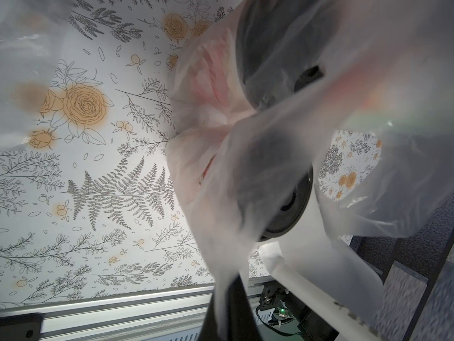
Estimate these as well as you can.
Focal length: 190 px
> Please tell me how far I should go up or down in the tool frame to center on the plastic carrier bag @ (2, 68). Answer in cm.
up by 8.6 cm
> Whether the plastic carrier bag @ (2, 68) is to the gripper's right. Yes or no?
no
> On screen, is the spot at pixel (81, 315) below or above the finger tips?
below
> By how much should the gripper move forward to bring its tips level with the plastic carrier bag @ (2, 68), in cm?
14.2 cm
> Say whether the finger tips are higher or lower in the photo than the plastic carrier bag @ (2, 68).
lower
